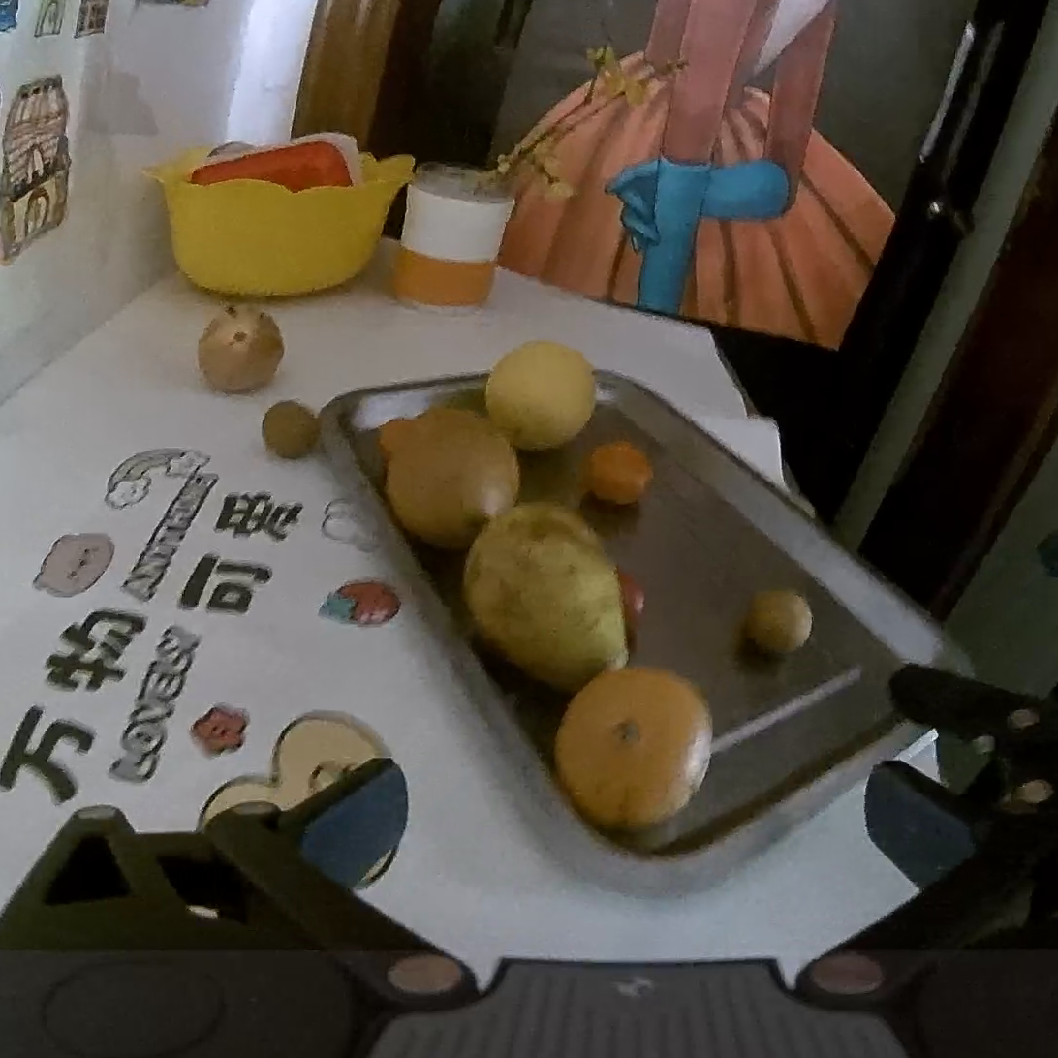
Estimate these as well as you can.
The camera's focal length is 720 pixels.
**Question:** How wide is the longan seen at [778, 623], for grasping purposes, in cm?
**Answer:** 2.7 centimetres

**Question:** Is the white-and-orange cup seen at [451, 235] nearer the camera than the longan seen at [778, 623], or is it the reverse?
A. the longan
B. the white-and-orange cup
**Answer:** A

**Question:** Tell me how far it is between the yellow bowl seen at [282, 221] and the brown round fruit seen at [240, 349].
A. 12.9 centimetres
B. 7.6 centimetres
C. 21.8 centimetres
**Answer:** A

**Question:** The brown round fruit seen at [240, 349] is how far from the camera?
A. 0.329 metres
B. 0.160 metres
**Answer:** A

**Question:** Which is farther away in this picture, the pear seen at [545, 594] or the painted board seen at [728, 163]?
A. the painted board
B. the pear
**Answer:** A

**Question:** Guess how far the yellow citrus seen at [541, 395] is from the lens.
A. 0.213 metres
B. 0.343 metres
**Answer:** B

